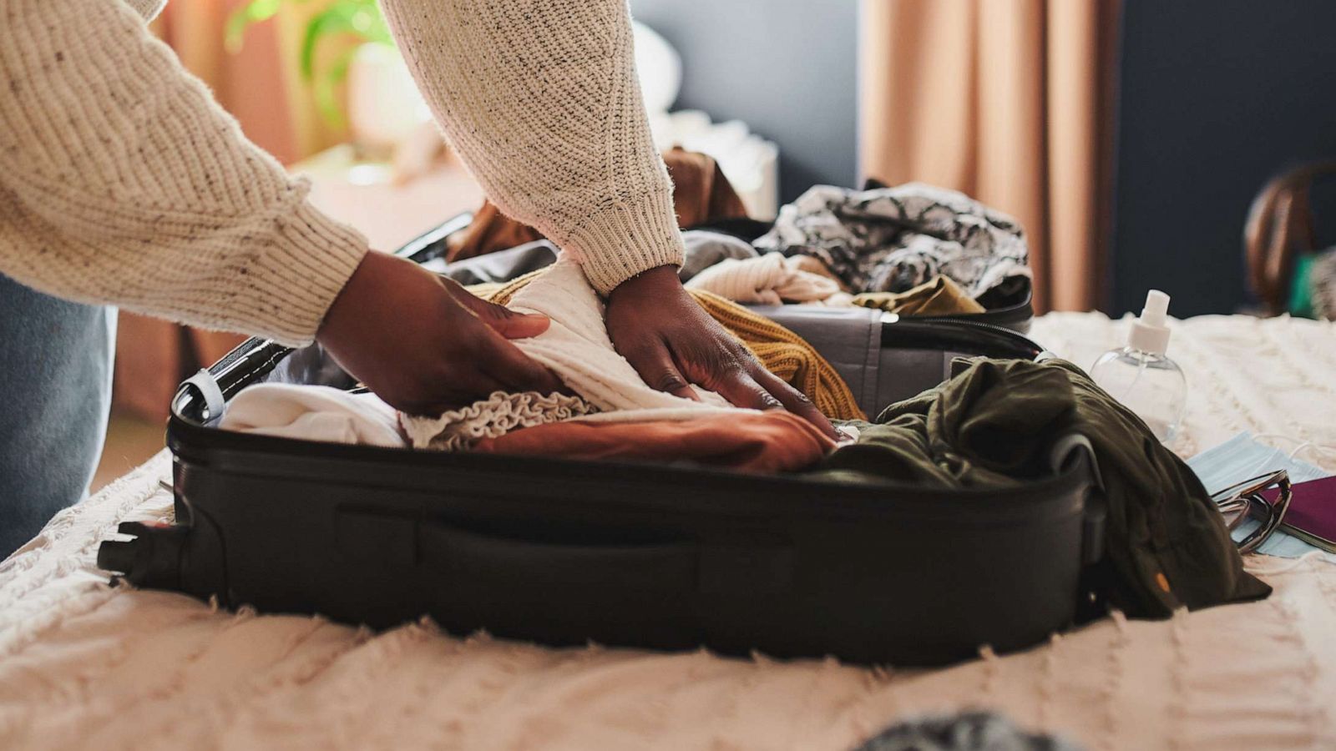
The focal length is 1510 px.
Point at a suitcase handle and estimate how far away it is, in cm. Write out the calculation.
Position in the image: (571, 557)
Edge pixels: (338, 537), (791, 573)
Apparent size = √((791 − 338)² + (573 − 537)²) = 454 px
Physical size ≈ 28.5 cm
Depth = focal length × physical size ÷ apparent size = 1510 × 28.5 ÷ 454 = 94.8 cm
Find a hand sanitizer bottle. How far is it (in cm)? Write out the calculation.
Position in the image: (1146, 371)
Edge pixels: (1146, 294), (1161, 441)
Apparent size = √((1161 − 1146)² + (441 − 294)²) = 148 px
Physical size ≈ 13.2 cm
Depth = focal length × physical size ÷ apparent size = 1510 × 13.2 ÷ 148 = 134.7 cm
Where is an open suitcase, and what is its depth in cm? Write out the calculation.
Position in the image: (627, 529)
Edge pixels: (122, 529), (1100, 537)
Apparent size = √((1100 − 122)² + (537 − 529)²) = 978 px
Physical size ≈ 62.1 cm
Depth = focal length × physical size ÷ apparent size = 1510 × 62.1 ÷ 978 = 95.9 cm
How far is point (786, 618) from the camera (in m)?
0.954
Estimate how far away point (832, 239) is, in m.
1.667
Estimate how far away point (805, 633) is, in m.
0.956
